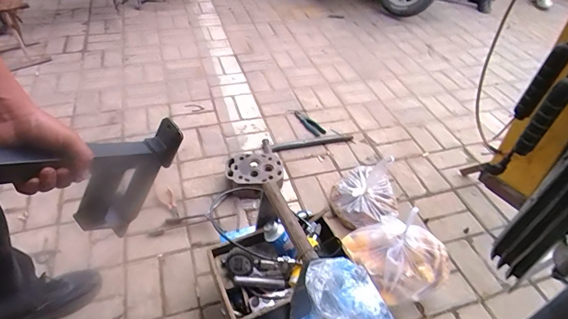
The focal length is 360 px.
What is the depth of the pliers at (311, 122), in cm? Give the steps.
Opposite edges: (294, 111), (324, 134)
Actual size across the view ≈ 17.1 cm
Size in the image = √((324 − 294)² + (134 − 111)²) = 38 px
Distance from the camera = focal length × actual size ÷ size in the image = 360 × 17.1 ÷ 38 = 162.0 cm
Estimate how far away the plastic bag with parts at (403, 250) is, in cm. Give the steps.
Opposite edges: (366, 225), (420, 300)
Actual size across the view ≈ 26.9 cm
Size in the image = √((420 − 366)² + (300 − 225)²) = 92 px
Distance from the camera = focal length × actual size ÷ size in the image = 360 × 26.9 ÷ 92 = 105.3 cm
